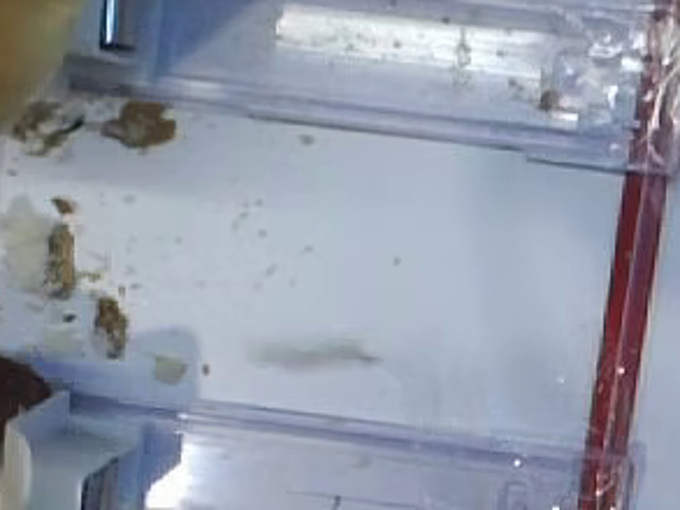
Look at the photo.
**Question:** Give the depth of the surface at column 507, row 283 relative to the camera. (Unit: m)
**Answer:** The depth is 0.275 meters.

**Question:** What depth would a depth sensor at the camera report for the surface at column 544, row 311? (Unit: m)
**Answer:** 0.274 meters, roughly.

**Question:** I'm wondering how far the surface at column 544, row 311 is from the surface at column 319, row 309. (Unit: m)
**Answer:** It comes to 0.056 meters.

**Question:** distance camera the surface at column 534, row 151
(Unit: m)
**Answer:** That's 0.272 meters.

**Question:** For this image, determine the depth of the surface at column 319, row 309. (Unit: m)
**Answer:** About 0.281 meters.

